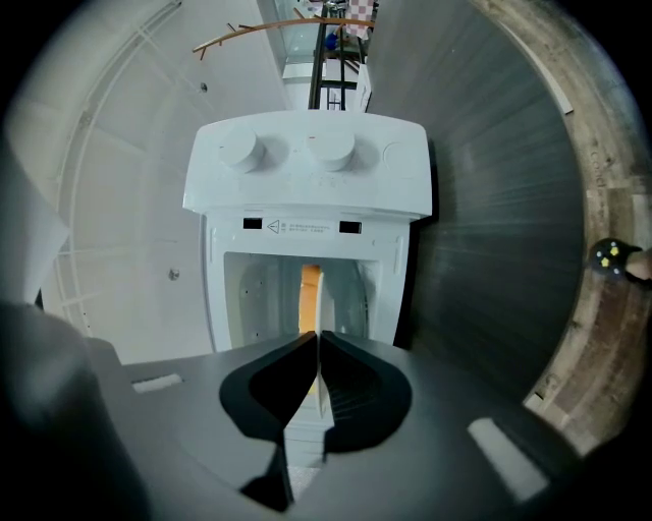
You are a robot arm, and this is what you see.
In this image, which is closer: the point at (217, 298) or the point at (213, 176)?

The point at (213, 176).

Please determine whether the point at (387, 182) is closer to the camera than the point at (325, 236). (Y/N)

Y.

How far is the point at (243, 147) from the point at (213, 176)? Answer in centimeters.

Approx. 4.5cm.

5cm: is the point at (411, 156) farther than that from the camera? (Y/N)

Y.

If I drew a straight line from the point at (304, 228) to the point at (387, 182), how long would it be? Answer in centimeters.

Approx. 8.8cm.

depth of the point at (304, 228)
Answer in centimeters.

Approx. 15.1cm.

